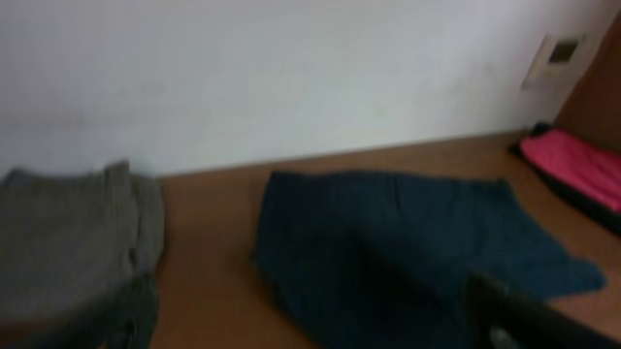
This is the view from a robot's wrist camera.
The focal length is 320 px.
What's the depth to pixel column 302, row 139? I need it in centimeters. 67.0
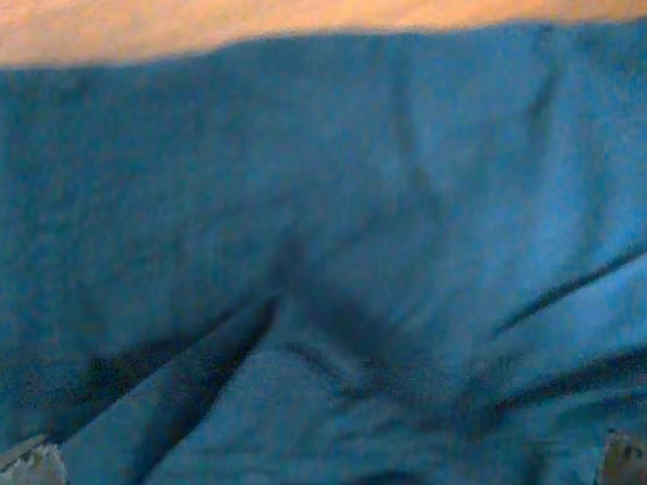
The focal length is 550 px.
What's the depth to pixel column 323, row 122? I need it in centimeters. 36.1
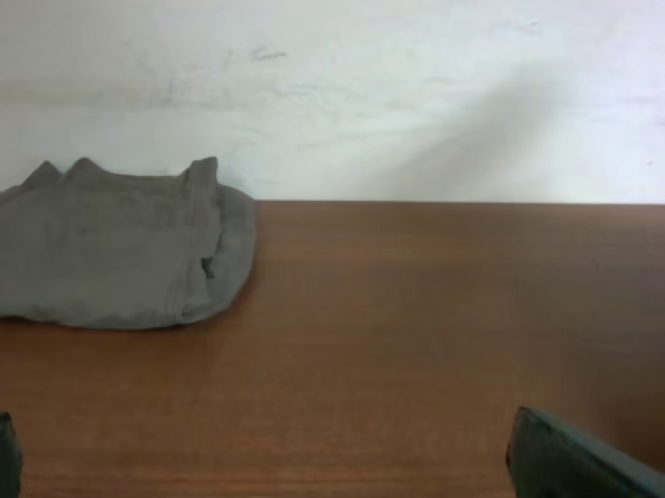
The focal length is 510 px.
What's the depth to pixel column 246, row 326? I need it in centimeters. 40.1
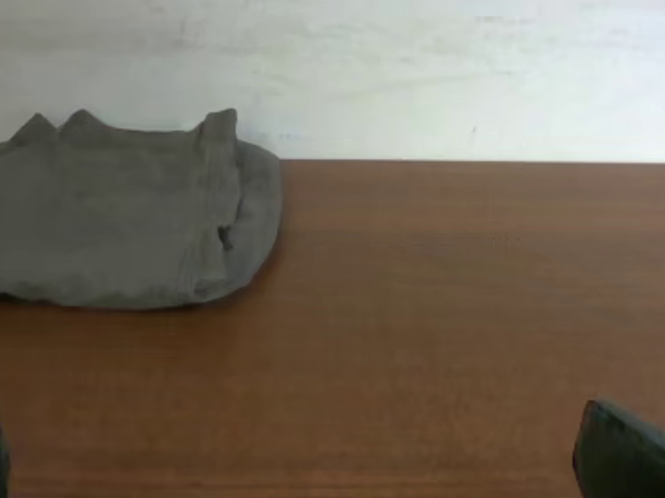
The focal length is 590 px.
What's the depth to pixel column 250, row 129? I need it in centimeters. 61.2
